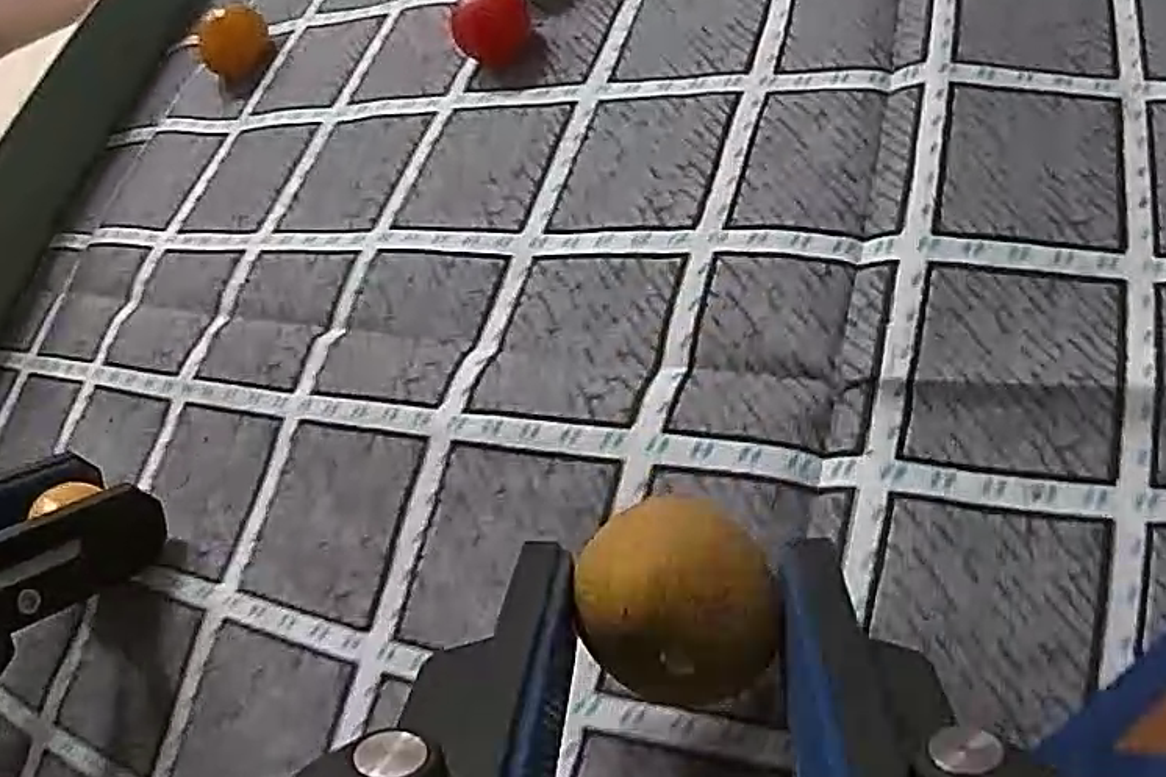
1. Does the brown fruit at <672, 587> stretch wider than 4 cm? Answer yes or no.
No
